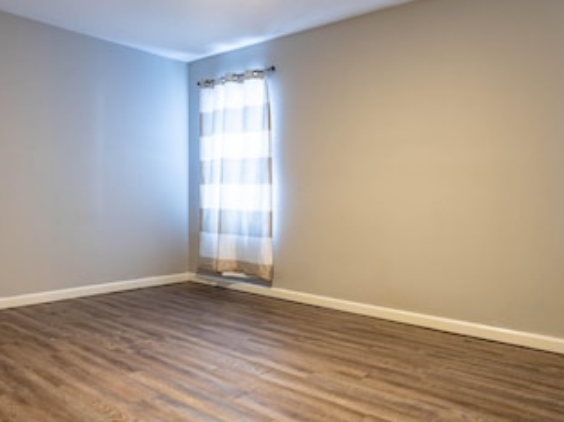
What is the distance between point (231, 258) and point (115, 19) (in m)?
2.42

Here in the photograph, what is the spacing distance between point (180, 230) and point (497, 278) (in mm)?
3385

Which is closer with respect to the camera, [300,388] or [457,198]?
[300,388]

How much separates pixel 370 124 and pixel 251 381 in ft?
7.21

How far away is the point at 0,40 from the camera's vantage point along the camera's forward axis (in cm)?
376

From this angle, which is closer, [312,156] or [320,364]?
[320,364]

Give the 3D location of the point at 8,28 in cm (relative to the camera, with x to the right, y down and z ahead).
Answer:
(-229, -155, 379)

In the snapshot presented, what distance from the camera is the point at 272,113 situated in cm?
427

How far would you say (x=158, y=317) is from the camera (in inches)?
142

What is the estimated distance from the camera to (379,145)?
3.55 m

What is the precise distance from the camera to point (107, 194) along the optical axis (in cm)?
452

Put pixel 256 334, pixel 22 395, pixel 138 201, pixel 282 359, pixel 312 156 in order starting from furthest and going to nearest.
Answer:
1. pixel 138 201
2. pixel 312 156
3. pixel 256 334
4. pixel 282 359
5. pixel 22 395

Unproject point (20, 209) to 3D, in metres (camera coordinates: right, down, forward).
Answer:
(-2.23, -0.03, 3.94)

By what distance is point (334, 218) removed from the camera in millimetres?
3865

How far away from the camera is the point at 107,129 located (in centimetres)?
448

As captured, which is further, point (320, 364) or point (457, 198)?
point (457, 198)

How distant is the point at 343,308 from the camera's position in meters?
3.81

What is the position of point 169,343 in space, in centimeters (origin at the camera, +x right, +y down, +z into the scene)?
(-72, 85, 298)

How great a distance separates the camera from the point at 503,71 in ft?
9.50

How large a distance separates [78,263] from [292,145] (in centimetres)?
231

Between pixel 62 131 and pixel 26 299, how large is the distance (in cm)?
152

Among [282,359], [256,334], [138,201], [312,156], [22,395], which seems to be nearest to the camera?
[22,395]

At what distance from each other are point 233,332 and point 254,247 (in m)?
1.28
